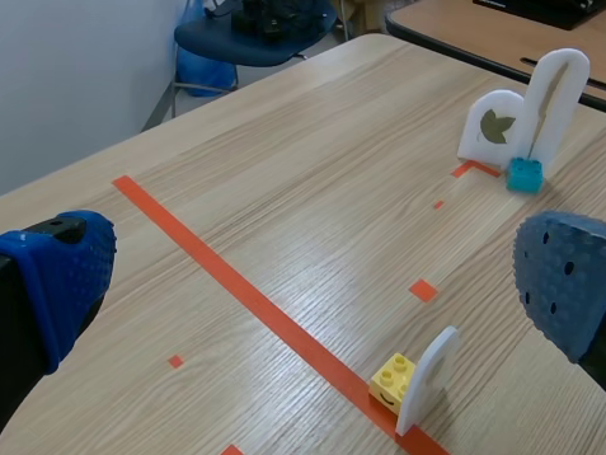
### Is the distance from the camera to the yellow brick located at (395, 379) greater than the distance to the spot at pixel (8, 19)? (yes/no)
no

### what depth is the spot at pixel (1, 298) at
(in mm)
About 79 mm from the camera.

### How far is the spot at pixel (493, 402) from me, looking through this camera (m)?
Around 0.370 m.

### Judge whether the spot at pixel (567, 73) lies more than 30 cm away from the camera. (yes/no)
yes

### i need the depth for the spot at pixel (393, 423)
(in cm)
I'd say 35.5 cm.

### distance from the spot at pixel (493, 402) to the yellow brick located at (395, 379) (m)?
Roughly 0.076 m in a straight line.

